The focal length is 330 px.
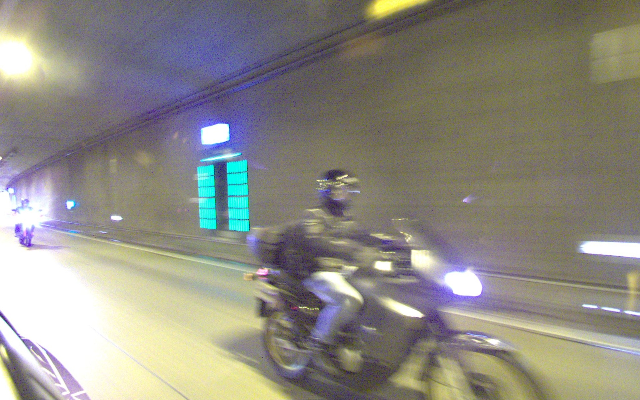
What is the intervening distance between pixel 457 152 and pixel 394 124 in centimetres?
138

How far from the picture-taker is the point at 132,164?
15677 millimetres

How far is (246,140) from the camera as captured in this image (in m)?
9.92

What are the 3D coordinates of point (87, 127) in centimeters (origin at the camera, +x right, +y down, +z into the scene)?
(-1150, -351, 1680)

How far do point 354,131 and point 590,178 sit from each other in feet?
13.8

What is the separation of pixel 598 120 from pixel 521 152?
101cm

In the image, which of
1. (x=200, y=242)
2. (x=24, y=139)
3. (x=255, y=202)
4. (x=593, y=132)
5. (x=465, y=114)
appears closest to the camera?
(x=593, y=132)

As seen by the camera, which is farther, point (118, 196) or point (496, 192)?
point (118, 196)

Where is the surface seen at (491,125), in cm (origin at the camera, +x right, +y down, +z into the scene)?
(297, -120, 561)

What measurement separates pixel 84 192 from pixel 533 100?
24.2 metres

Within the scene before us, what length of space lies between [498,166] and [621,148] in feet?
5.05

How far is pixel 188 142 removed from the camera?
39.9 ft

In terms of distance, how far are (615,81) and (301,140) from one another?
5918 mm

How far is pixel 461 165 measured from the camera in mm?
5966

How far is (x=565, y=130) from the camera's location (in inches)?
197

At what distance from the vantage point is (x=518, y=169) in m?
5.40

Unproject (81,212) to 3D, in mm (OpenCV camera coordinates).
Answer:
(-15447, 892, 21950)

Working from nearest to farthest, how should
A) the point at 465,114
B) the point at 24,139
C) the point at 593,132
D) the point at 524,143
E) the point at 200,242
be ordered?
the point at 593,132 → the point at 524,143 → the point at 465,114 → the point at 200,242 → the point at 24,139

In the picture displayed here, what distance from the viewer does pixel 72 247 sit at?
11222 millimetres

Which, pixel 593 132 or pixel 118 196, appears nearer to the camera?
pixel 593 132

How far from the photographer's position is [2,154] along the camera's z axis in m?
25.5

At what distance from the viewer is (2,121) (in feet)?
50.0

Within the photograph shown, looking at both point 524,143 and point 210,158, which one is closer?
point 524,143
